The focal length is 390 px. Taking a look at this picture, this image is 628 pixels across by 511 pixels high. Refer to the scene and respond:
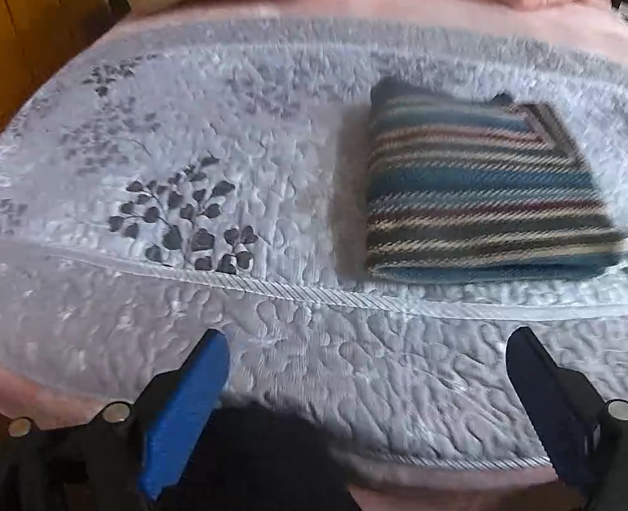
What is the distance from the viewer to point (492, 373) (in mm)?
268

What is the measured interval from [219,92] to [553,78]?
54.2 centimetres

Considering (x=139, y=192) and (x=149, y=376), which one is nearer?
(x=149, y=376)

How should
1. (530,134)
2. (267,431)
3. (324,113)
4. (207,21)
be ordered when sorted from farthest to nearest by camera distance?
1. (207,21)
2. (324,113)
3. (530,134)
4. (267,431)

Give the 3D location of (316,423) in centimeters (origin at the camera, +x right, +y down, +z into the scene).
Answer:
(-0.1, 11.9, 25.6)

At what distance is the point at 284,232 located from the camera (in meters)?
0.351

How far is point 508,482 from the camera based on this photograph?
0.707 ft

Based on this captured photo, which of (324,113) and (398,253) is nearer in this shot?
(398,253)

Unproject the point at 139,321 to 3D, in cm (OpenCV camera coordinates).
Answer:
(-15.1, 5.8, 30.3)

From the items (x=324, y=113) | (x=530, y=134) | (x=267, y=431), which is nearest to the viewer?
(x=267, y=431)

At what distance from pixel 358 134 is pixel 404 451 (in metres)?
0.331

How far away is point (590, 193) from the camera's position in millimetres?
300

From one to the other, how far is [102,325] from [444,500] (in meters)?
0.305

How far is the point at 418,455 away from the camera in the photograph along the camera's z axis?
0.778ft

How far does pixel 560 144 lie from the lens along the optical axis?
1.109 ft

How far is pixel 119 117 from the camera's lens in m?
0.477

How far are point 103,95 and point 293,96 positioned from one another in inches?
12.96

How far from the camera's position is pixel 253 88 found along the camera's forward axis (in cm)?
49.2

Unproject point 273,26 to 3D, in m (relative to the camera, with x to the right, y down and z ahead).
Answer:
(-0.087, -0.412, 0.610)

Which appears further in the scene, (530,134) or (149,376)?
(530,134)

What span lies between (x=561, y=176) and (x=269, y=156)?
1.008 ft

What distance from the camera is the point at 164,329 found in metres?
0.299

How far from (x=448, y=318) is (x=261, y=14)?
2.218 feet
